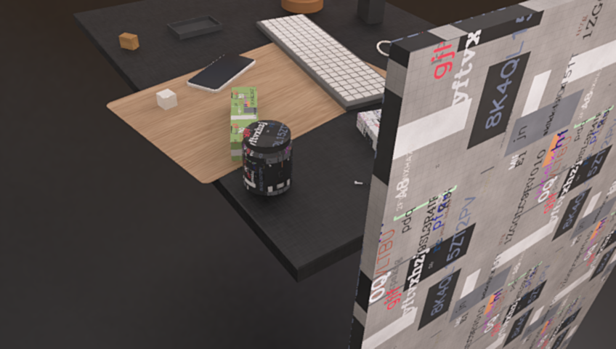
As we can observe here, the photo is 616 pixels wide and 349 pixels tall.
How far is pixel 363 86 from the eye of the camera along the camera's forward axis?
1.025 metres

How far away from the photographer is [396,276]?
0.527 m

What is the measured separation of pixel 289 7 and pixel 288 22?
0.104m

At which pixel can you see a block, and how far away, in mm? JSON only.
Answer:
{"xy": [128, 41], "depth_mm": 1142}

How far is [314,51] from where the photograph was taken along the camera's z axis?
1.139 meters

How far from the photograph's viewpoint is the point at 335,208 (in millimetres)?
765

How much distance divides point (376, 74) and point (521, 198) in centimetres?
51.9

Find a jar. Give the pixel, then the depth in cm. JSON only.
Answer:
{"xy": [267, 157], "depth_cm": 73.1}

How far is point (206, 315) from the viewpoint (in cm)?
150.9

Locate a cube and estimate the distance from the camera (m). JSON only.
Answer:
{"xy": [166, 99], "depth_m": 0.950}

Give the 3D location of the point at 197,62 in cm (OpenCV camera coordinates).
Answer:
(-23.9, -24.0, 111.5)

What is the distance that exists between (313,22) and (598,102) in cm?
80.6

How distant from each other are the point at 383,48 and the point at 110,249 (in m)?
1.105

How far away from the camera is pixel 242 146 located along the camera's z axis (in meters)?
0.749

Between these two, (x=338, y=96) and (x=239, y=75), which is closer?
(x=338, y=96)

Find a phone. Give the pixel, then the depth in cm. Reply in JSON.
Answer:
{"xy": [221, 73], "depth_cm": 106.4}

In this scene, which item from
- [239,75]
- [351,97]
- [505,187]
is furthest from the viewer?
[239,75]

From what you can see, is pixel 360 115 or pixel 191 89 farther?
pixel 191 89

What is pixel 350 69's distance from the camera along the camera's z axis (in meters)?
1.076

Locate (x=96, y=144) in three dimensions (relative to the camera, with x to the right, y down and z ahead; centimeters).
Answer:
(-87.8, -12.5, 215.5)

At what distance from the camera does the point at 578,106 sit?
1.861 feet
